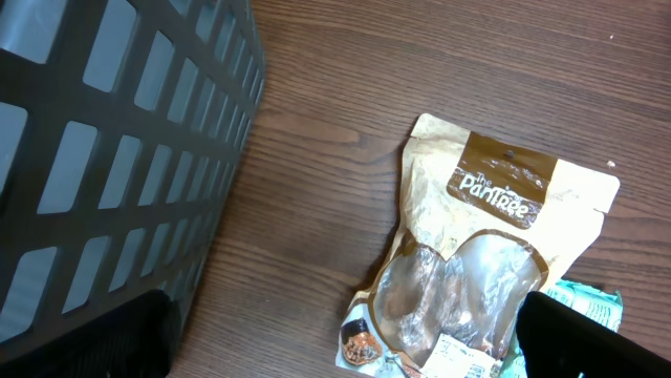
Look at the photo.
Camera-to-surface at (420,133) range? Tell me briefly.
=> Approximately 0.293m.
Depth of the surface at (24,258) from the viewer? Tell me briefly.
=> Approximately 0.103m.
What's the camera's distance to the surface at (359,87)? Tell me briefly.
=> 0.304m.
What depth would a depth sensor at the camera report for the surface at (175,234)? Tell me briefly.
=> Its depth is about 0.207m.
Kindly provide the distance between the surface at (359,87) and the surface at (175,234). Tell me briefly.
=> Roughly 0.193m in a straight line.
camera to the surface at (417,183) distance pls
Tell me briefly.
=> Its depth is about 0.271m.
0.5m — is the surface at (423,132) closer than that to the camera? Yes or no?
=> yes
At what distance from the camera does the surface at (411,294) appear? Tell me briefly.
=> Close to 0.265m.
